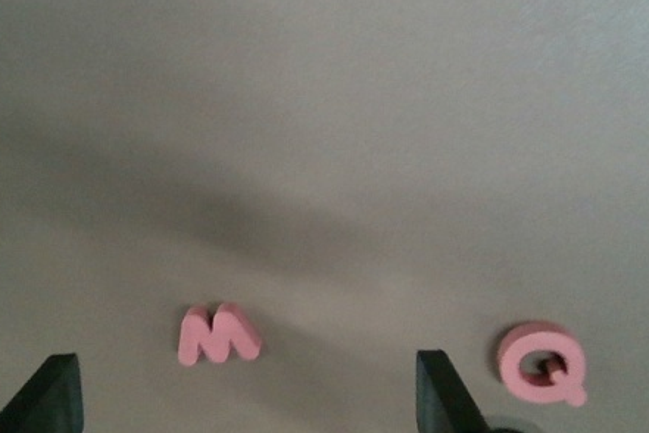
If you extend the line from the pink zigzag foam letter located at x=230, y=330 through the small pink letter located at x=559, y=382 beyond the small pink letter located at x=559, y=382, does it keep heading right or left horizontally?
Right
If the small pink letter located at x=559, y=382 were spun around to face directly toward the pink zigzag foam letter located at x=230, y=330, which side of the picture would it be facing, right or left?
Left
